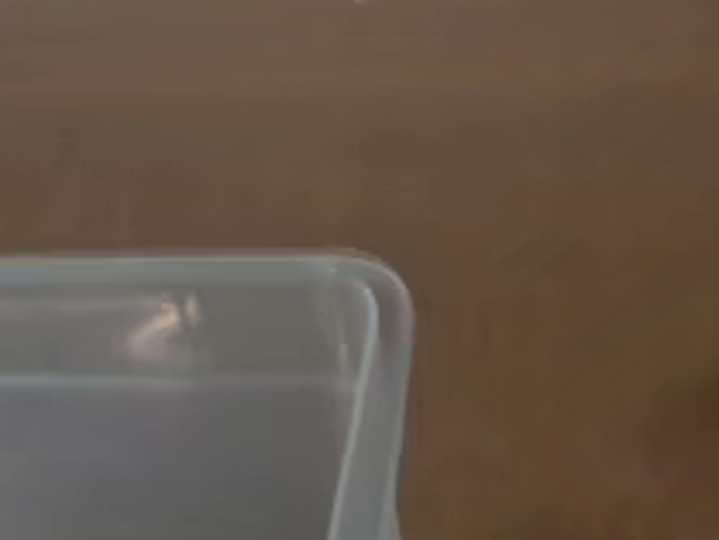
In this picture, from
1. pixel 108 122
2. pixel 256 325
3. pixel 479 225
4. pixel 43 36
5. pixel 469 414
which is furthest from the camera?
pixel 43 36

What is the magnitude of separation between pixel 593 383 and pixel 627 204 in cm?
9.5

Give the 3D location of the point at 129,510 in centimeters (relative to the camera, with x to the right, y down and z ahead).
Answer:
(-5.9, 6.3, 30.7)

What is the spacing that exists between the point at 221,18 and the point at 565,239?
0.872ft

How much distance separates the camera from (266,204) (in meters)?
0.449

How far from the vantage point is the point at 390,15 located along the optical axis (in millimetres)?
569

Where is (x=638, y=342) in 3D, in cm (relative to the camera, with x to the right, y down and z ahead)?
(9.1, 2.3, 35.8)

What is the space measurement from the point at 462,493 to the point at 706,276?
0.400 ft

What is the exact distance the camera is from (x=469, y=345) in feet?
1.211

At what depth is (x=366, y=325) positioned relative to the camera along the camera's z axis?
0.788 ft

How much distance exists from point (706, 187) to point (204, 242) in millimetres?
194

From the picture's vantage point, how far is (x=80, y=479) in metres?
0.301

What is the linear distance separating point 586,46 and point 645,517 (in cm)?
27.5

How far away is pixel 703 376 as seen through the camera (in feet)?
1.120

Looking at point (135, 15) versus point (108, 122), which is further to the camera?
point (135, 15)

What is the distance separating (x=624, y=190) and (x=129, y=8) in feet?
1.047

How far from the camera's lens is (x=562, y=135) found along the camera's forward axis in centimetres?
46.0

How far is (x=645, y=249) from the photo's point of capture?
0.394m

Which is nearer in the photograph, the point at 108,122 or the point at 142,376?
the point at 142,376

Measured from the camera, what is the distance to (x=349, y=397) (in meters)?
0.266

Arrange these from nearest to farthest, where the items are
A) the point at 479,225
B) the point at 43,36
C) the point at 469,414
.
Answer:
the point at 469,414
the point at 479,225
the point at 43,36

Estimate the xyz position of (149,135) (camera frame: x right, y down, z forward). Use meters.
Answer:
(-0.091, -0.060, 0.506)

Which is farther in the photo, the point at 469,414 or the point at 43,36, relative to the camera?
the point at 43,36
